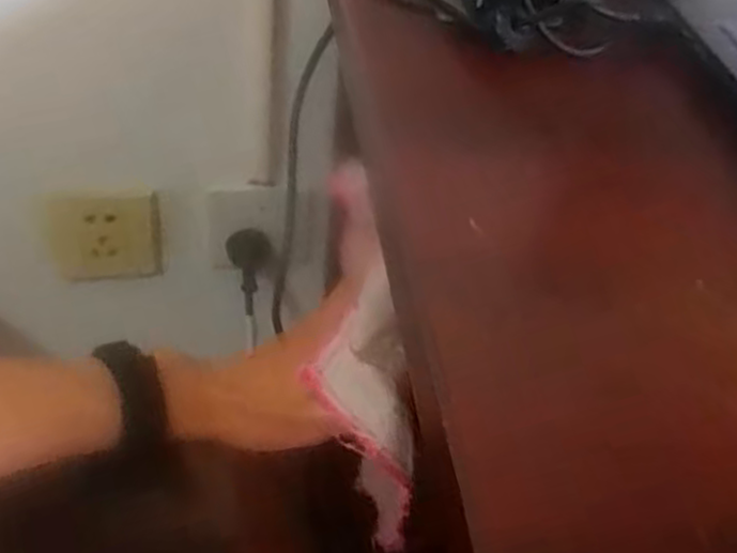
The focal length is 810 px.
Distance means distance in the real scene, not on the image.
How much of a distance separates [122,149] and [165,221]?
0.241 ft

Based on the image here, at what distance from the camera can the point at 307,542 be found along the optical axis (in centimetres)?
78.6

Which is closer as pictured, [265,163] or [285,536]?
[265,163]

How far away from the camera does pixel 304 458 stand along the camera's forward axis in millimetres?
824

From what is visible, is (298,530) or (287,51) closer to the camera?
(287,51)

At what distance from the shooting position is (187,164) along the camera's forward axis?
64.6 cm

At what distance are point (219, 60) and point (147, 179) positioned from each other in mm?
116

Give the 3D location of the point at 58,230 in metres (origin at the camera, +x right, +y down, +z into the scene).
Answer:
(-0.256, -0.038, 0.661)

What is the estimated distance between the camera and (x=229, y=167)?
0.651 metres

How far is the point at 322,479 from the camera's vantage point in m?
0.814

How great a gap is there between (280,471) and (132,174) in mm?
347

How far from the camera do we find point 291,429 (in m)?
0.426

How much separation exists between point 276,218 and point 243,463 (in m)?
0.289

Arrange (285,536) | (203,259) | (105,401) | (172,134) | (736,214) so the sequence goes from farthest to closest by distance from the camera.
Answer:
1. (285,536)
2. (203,259)
3. (172,134)
4. (105,401)
5. (736,214)

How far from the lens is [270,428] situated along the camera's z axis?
1.407ft

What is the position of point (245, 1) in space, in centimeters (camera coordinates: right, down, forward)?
(-8.7, -19.3, 56.7)

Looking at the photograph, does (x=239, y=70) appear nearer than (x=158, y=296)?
Yes

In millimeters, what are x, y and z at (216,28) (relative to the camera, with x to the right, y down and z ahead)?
(-110, -179, 581)

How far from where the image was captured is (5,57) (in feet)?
1.913

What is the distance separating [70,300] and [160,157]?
0.536ft

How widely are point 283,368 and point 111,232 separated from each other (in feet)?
1.003

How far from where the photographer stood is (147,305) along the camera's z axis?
2.369ft

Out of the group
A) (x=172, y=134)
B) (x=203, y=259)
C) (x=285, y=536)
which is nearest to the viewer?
(x=172, y=134)
